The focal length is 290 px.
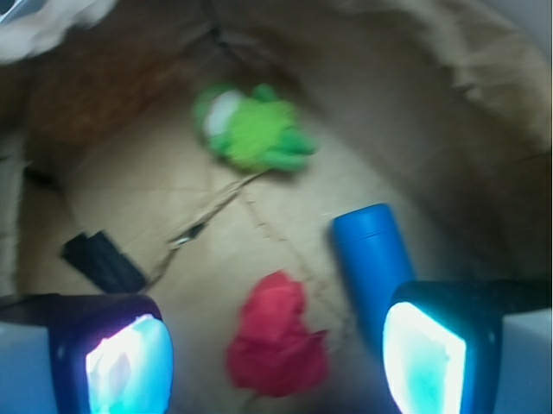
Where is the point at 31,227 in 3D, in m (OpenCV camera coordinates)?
(-0.129, 0.009, 0.151)

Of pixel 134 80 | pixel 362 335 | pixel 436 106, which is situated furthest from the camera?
pixel 134 80

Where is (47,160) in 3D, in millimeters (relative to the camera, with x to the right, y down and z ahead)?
(-138, -32, 174)

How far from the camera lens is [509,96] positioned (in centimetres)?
8.7

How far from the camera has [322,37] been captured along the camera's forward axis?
0.15 metres

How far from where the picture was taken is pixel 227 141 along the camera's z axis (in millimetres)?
161

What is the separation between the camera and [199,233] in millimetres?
178

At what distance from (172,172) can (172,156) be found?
11 mm

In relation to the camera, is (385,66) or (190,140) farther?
(190,140)

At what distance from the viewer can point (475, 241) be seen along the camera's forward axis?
154mm

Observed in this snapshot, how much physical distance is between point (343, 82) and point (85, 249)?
18.8 cm

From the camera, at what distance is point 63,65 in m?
0.15

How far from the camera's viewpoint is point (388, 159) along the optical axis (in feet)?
0.56

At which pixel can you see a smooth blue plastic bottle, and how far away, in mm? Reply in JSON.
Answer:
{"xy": [373, 259], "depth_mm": 142}

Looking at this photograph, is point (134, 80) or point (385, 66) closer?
point (385, 66)

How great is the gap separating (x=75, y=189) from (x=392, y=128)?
8.04 inches

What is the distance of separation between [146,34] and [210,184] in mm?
94

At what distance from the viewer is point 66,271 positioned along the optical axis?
0.16 metres

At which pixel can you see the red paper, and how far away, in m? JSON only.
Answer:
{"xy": [277, 341], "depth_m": 0.124}
